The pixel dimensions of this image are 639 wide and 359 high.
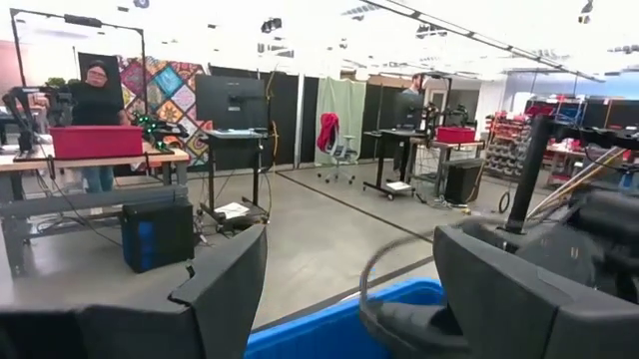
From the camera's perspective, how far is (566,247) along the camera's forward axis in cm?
28.7

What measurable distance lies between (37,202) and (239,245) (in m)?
2.99

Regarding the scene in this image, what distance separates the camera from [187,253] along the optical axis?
2646 mm

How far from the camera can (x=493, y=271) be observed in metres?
0.07

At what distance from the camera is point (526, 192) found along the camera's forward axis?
1053mm

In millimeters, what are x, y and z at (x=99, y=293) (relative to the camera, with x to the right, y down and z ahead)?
(-1527, 762, 2190)

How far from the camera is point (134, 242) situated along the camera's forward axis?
2.38m

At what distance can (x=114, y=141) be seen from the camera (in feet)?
7.74

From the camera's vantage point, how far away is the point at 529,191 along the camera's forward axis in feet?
3.45

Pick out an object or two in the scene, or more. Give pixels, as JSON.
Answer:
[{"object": "person", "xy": [96, 100]}]

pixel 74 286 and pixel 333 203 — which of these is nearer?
pixel 74 286

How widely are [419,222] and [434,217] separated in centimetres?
31.3

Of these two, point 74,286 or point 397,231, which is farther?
point 397,231

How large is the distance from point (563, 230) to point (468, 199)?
15.523ft

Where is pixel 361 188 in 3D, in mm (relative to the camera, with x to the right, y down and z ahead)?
(625, 101, 5116)

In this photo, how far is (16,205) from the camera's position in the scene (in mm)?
2231

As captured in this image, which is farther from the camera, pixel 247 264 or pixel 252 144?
pixel 252 144

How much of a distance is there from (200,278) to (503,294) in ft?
0.22
